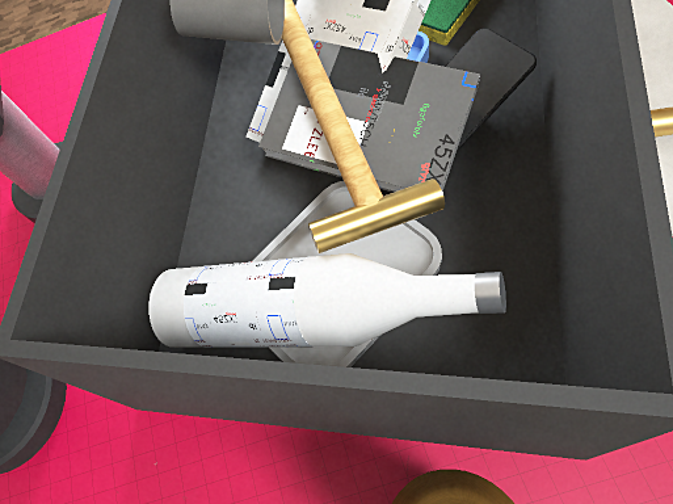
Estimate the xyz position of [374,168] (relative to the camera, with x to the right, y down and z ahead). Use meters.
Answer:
(0.034, -0.076, 0.525)

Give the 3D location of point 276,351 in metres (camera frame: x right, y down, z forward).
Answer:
(-0.058, 0.094, 0.542)

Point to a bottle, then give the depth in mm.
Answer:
(307, 302), 450 mm

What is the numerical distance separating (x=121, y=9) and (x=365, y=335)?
0.35 meters

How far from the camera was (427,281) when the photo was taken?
0.44 metres

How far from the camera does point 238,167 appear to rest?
64.8cm

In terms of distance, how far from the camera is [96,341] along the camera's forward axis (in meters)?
0.46

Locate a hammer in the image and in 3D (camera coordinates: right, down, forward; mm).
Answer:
(348,152), at (10, -85, 489)

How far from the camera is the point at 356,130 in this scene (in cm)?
53.4

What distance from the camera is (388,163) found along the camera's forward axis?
1.718 ft

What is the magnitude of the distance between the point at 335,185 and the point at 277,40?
0.16 m

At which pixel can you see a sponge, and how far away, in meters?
(451, 0), 0.671 meters

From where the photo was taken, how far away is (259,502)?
1.656ft

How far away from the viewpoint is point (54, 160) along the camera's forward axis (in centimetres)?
60.2

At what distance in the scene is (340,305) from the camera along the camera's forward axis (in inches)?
17.34
